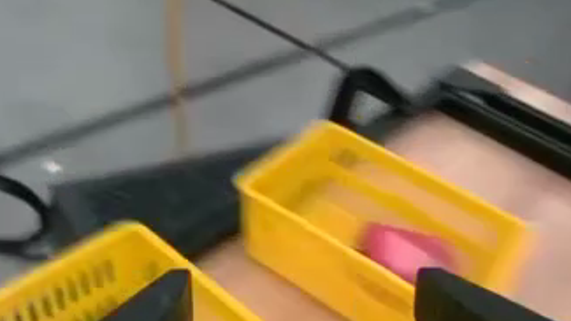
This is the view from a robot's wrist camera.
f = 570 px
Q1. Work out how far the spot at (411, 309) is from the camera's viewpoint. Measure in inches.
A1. approximately 11.6 in

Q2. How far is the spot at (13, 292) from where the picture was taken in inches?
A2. approximately 8.8 in

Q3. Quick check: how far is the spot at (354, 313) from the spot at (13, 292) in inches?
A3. approximately 7.2 in

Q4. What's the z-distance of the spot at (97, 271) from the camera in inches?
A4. approximately 10.1 in

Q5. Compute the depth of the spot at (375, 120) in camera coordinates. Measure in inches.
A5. approximately 19.9 in

